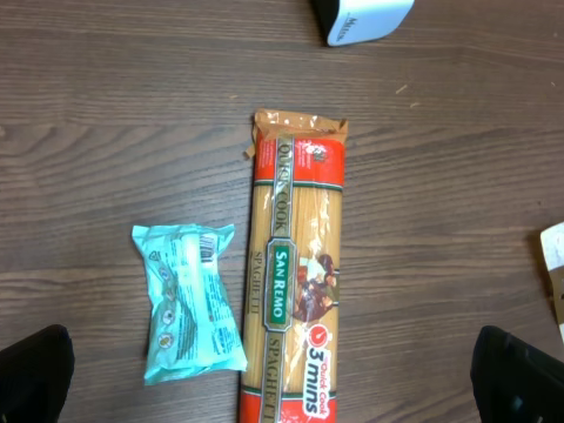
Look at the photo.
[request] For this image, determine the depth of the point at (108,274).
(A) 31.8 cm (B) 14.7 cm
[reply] (A) 31.8 cm
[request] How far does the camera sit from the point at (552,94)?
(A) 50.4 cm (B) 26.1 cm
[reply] (A) 50.4 cm
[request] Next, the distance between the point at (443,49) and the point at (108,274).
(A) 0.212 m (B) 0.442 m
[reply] (B) 0.442 m
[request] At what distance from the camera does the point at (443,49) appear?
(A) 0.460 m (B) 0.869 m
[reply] (A) 0.460 m
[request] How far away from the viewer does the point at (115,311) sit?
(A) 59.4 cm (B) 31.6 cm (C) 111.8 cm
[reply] (B) 31.6 cm
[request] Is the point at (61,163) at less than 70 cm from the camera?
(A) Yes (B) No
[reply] (A) Yes
